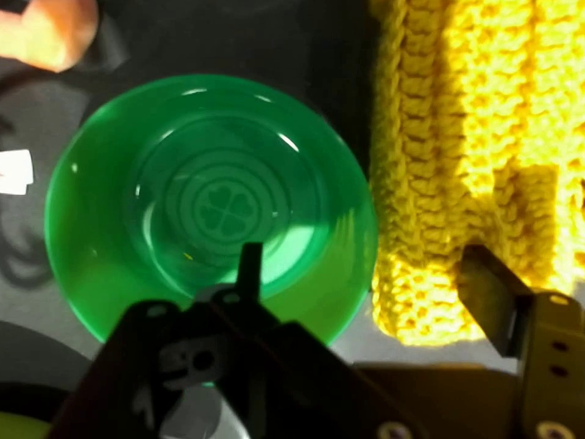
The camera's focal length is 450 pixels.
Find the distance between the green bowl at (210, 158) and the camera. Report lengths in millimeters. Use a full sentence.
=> The green bowl at (210, 158) is at a depth of 191 mm.
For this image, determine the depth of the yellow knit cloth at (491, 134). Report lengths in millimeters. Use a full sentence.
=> The estimated depth of the yellow knit cloth at (491, 134) from the camera is 152 mm.
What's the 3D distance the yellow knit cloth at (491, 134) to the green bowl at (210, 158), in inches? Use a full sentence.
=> The straight-line distance between the yellow knit cloth at (491, 134) and the green bowl at (210, 158) is 4.3 in.
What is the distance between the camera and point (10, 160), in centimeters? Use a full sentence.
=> In this image, the depth of point (10, 160) is roughly 19.6 cm.
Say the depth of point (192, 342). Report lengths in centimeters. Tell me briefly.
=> Point (192, 342) has a depth from the camera of 11.0 cm.
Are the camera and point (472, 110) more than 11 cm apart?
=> yes
